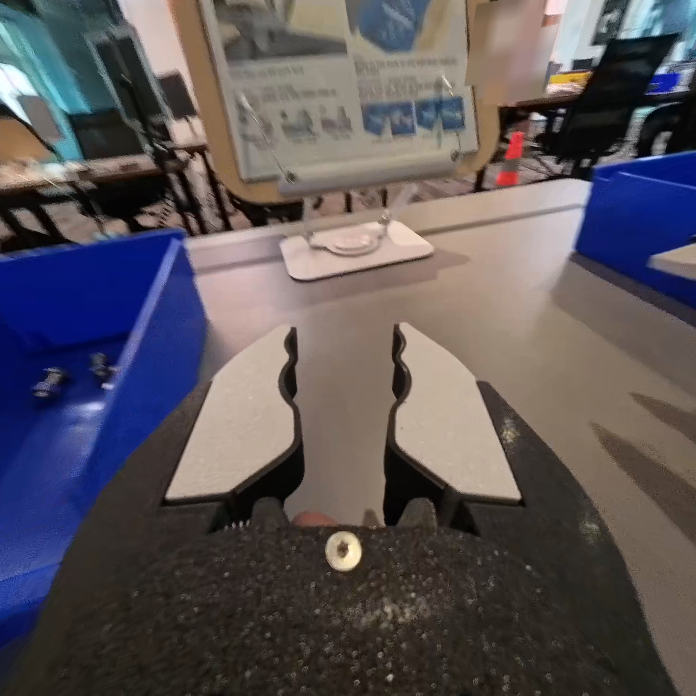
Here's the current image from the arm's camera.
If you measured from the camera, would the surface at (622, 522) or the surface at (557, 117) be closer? The surface at (622, 522).
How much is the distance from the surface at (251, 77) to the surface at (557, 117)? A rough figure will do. 3.07 m.
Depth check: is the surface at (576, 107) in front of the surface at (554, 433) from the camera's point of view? No.
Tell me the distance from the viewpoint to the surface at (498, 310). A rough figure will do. 0.33 m.
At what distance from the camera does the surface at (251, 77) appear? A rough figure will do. 0.30 m.
